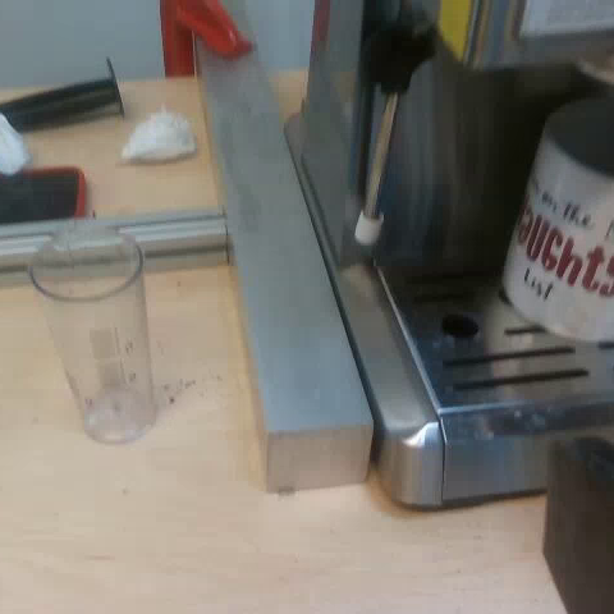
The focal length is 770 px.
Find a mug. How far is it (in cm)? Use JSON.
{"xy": [576, 243], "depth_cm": 35.4}
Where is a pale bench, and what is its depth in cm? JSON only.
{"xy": [166, 525], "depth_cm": 38.3}
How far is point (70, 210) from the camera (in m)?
0.548
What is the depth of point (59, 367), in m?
0.460
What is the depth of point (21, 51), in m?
0.983
